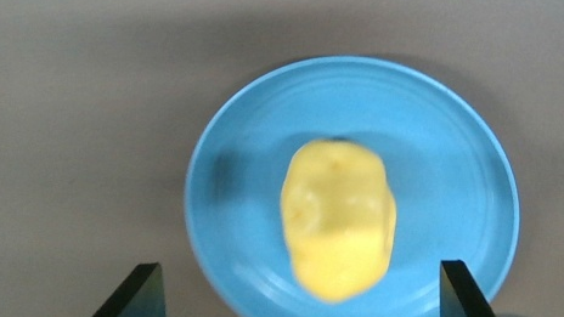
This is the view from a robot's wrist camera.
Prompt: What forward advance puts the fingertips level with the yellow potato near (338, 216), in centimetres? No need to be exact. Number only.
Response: 7

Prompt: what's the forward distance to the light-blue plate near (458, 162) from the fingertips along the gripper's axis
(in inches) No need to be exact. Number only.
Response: 4

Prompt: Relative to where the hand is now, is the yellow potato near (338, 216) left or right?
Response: right

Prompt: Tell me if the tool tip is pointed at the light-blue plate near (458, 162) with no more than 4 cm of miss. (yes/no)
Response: no

